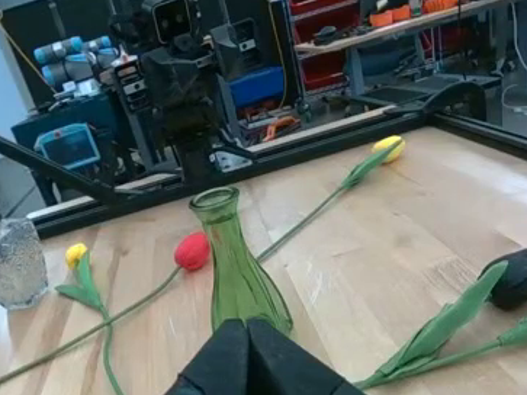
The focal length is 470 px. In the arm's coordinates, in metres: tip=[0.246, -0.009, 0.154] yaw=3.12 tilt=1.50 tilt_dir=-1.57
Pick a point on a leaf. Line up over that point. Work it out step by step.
Leaf: pixel (420, 352)
Going straight down, the gripper lands: below the image
Offset right in the image ≈ 0.087 m
Offset up in the image ≈ 0.158 m
Image right, in the arm's axes = (cos(yaw), sin(yaw)) = (cos(3.12), sin(3.12)) = (-1.000, 0.022)
Image up, in the arm's axes = (-sin(yaw), cos(yaw)) = (-0.022, -1.000)
Move = offset right × image right + offset up × image up = 0.087 × (-1.000, 0.022) + 0.158 × (-0.022, -1.000) = (-0.090, -0.156) m
Goal = tip + move = (0.246, -0.009) + (-0.090, -0.156) = (0.156, -0.165) m
Length of the move = √((-0.090)² + (-0.156)²) = 0.180 m
Lined up before moving (within 0.02 m)? 0.180 ≥ 0.02, so no
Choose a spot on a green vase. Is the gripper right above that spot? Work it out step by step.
Green vase: pixel (246, 294)
Going straight down, the gripper lands: below the image
Offset right in the image ≈ -0.014 m
Offset up in the image ≈ 0.208 m
Image right, in the arm's axes = (cos(yaw), sin(yaw)) = (cos(3.12), sin(3.12)) = (-1.000, 0.022)
Image up, in the arm's axes = (-sin(yaw), cos(yaw)) = (-0.022, -1.000)
Move = offset right × image right + offset up × image up = -0.014 × (-1.000, 0.022) + 0.208 × (-0.022, -1.000) = (0.009, -0.208) m
Goal = tip + move = (0.246, -0.009) + (0.009, -0.208) = (0.255, -0.217) m
Length of the move = √(0.009² + (-0.208)²) = 0.208 m
Lined up (within 0.02 m)? 0.208 ≥ 0.02, so no
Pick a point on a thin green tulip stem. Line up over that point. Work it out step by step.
Thin green tulip stem: pixel (141, 302)
Going straight down, the gripper lands: below the image
Offset right in the image ≈ -0.130 m
Offset up in the image ≈ 0.326 m
Image right, in the arm's axes = (cos(yaw), sin(yaw)) = (cos(3.12), sin(3.12)) = (-1.000, 0.022)
Image up, in the arm's axes = (-sin(yaw), cos(yaw)) = (-0.022, -1.000)
Move = offset right × image right + offset up × image up = -0.130 × (-1.000, 0.022) + 0.326 × (-0.022, -1.000) = (0.123, -0.329) m
Goal = tip + move = (0.246, -0.009) + (0.123, -0.329) = (0.369, -0.338) m
Length of the move = √(0.123² + (-0.329)²) = 0.351 m
Lined up before moving (within 0.02 m)? 0.351 ≥ 0.02, so no
